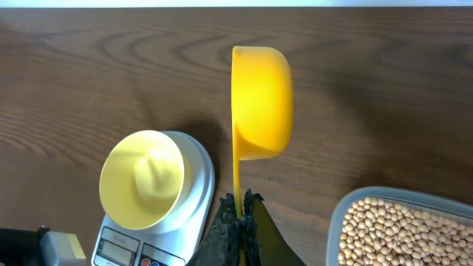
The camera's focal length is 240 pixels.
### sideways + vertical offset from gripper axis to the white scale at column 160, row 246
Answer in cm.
10.0cm to the left, then 20.1cm down

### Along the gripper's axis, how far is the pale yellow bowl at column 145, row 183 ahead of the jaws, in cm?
20.2cm

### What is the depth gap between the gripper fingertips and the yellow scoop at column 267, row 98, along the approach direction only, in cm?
3.2cm

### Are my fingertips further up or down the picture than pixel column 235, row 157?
down

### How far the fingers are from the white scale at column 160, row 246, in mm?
273mm

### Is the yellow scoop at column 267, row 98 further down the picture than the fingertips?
no

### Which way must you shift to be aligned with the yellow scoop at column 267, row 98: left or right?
right

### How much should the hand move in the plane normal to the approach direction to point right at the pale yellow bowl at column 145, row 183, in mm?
126mm to the left, then 134mm down

